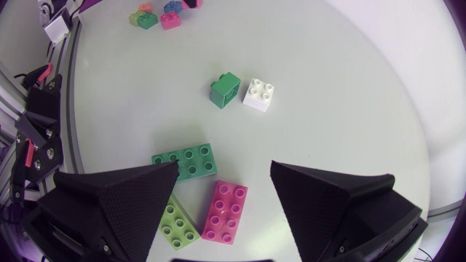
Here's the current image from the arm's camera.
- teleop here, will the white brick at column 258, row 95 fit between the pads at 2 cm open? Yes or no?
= No.
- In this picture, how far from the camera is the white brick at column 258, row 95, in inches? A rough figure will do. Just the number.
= 8
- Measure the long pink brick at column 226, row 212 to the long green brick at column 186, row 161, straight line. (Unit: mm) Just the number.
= 63
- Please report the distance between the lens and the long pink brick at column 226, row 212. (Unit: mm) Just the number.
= 142
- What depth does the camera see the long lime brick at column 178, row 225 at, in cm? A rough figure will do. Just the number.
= 13
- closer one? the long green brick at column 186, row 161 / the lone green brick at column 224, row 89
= long green brick
